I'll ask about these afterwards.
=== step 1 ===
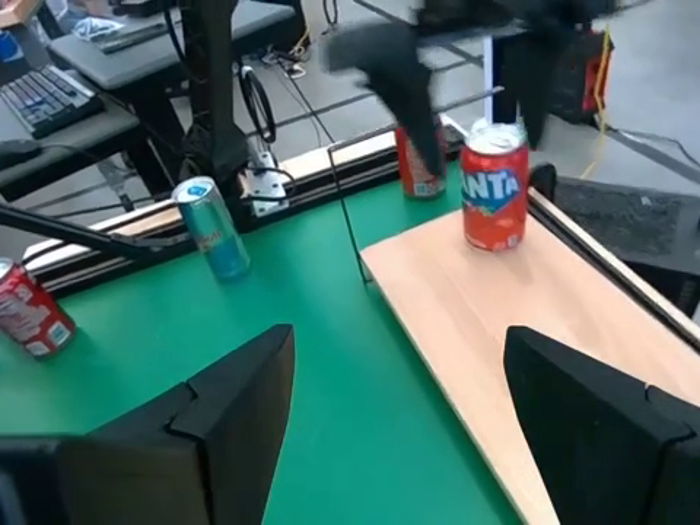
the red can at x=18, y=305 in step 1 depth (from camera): 0.55 m.
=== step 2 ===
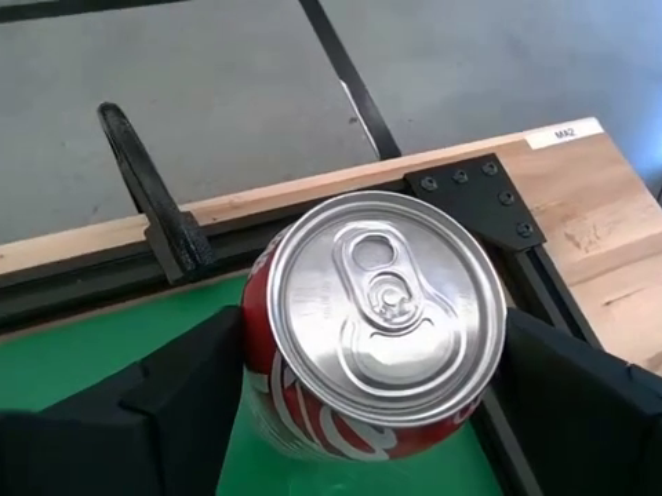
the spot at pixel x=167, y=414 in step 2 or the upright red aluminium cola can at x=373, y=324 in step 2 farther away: The upright red aluminium cola can at x=373, y=324 in step 2.
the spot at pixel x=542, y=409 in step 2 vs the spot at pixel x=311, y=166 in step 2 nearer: The spot at pixel x=542, y=409 in step 2.
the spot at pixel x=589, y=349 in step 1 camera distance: 0.41 m.
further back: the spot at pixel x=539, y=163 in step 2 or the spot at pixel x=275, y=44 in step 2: The spot at pixel x=275, y=44 in step 2.
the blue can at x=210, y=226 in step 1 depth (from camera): 0.58 m.
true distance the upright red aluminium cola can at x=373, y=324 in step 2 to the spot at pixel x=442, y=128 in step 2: 1.10 m.
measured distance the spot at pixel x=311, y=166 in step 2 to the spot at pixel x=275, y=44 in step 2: 0.42 m.
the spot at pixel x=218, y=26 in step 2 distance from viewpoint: 1.26 m.
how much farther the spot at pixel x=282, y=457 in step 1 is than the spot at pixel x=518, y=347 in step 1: 0.34 m.
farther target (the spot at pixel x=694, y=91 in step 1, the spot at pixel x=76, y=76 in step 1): The spot at pixel x=694, y=91 in step 1.
